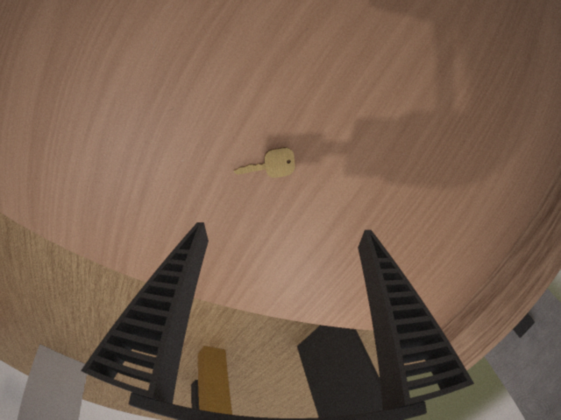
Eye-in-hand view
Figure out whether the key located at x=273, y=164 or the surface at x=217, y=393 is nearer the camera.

key located at x=273, y=164

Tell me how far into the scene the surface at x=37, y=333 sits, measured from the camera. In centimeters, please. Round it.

126

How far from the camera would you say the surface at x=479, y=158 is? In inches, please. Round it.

11

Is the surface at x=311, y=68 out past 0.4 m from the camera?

no

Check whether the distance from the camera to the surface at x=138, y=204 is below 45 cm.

yes

